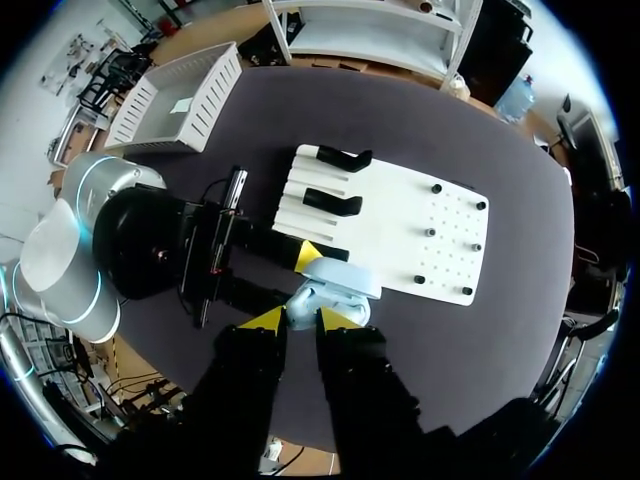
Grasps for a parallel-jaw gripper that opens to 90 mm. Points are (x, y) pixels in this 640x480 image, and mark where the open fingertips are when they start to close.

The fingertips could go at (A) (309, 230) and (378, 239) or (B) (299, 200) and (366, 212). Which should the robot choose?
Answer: B

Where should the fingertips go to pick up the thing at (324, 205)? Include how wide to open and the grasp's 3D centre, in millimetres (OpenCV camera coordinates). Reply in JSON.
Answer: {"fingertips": [[328, 222], [336, 189]], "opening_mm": 43, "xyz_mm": [30, -33, 256]}

